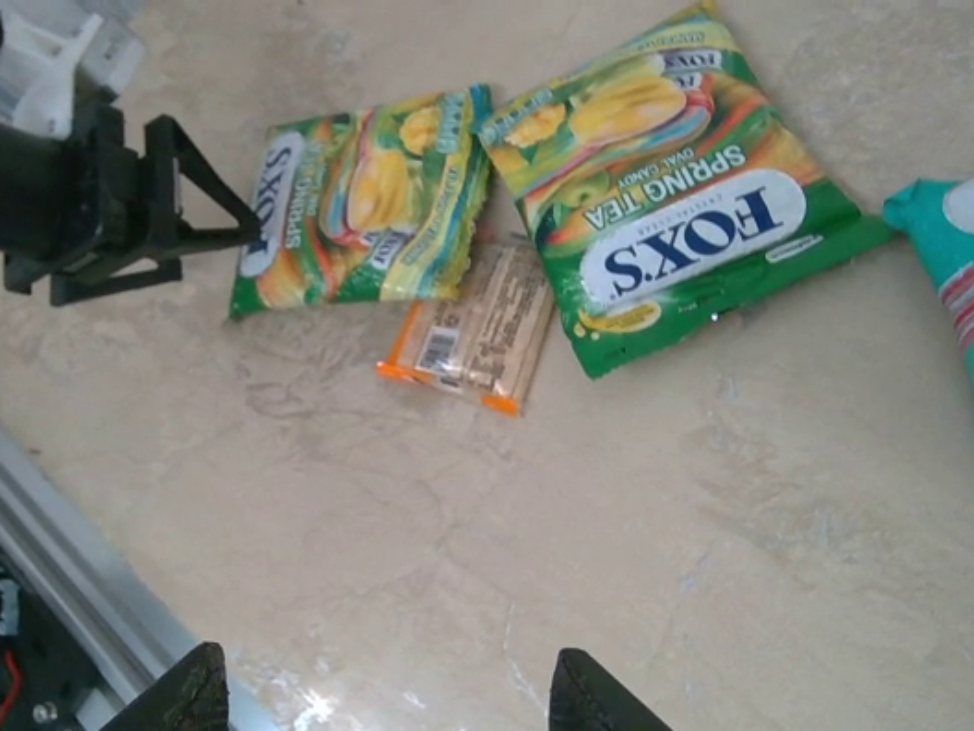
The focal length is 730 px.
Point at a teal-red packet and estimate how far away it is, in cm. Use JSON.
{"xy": [952, 250], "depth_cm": 27.8}
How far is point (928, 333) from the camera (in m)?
0.298
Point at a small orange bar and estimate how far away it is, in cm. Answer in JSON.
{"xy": [473, 323], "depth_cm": 37.0}
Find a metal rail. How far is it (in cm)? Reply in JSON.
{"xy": [87, 597], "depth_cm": 45.2}
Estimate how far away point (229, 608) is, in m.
0.406
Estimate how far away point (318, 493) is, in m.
0.401
